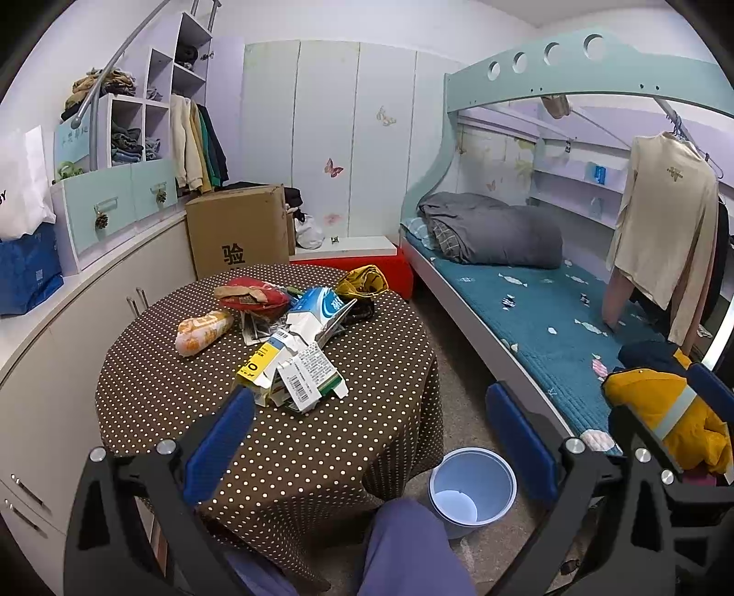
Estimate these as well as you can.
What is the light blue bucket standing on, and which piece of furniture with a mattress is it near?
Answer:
The bucket is on the floor, near the bed.
Please verify whether the lens is less than 2.8 meters from pixel (384,64). Write 1 for yes and 0 for no.
Answer:
1
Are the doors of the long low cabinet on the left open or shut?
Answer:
Shut
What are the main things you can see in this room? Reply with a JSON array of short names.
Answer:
["round table", "polka-dot tablecloth", "empty packaging", "cardboard box", "bed", "grey bedding", "hanging clothes", "bucket", "cabinets", "shelves"]
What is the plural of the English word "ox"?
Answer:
Oxen
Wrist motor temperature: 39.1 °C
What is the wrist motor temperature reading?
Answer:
39.1 °C
